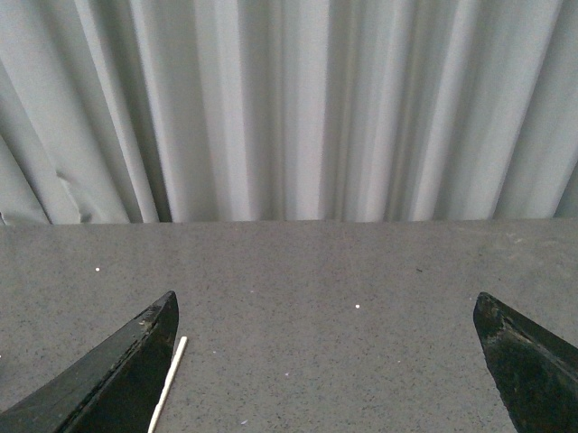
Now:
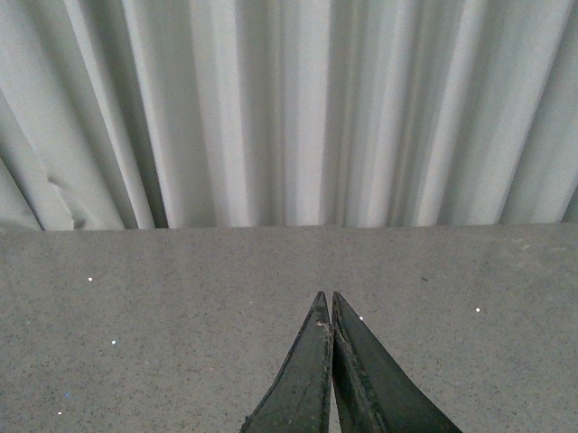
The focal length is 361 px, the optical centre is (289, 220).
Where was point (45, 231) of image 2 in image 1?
[53, 224]
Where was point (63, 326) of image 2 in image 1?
[72, 312]
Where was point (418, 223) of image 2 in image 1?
[415, 218]
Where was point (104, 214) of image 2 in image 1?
[110, 208]
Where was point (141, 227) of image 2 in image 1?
[146, 221]
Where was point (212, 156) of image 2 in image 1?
[215, 152]
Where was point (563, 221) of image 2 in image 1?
[555, 216]
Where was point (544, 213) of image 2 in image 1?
[536, 208]
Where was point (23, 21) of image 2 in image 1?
[36, 21]
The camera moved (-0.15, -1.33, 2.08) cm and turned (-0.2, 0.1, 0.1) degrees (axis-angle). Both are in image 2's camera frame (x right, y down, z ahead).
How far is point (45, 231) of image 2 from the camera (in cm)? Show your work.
Same point in image 1: (53, 224)
Lens distortion: small
Corrected for the turn = (53, 224) rotated by (0.2, -0.1, -0.1) degrees = (52, 223)
Disparity in y = 223 - 231 = -8 px, too small to triangulate
Estimated depth ≈ 66.8 cm
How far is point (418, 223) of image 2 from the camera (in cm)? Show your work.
Same point in image 1: (415, 218)
Lens distortion: small
Corrected for the turn = (415, 218) rotated by (0.2, -0.1, -0.1) degrees = (414, 217)
Disparity in y = 217 - 223 = -6 px, too small to triangulate
Estimated depth ≈ 70.1 cm
